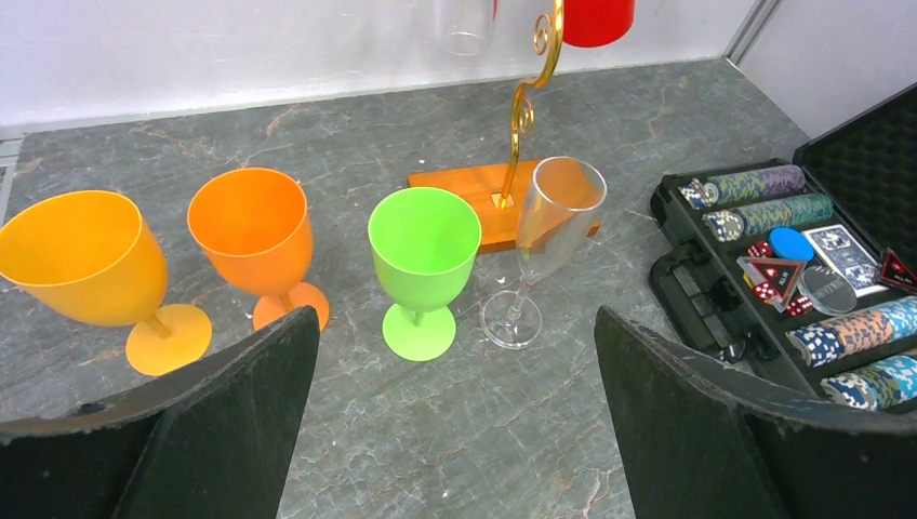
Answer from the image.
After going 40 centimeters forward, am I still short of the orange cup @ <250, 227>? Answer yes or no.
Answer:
No
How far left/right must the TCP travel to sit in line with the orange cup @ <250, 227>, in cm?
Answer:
For the orange cup @ <250, 227>: 17.9 centimeters to the left.
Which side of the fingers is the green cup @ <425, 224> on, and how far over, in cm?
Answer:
3.1 centimeters to the left, approximately.
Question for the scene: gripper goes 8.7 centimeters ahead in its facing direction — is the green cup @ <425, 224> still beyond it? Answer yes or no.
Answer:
Yes
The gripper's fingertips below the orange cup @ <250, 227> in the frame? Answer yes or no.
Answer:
Yes.
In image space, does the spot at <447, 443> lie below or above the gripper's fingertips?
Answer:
The spot at <447, 443> appears below the gripper's fingertips in the picture.
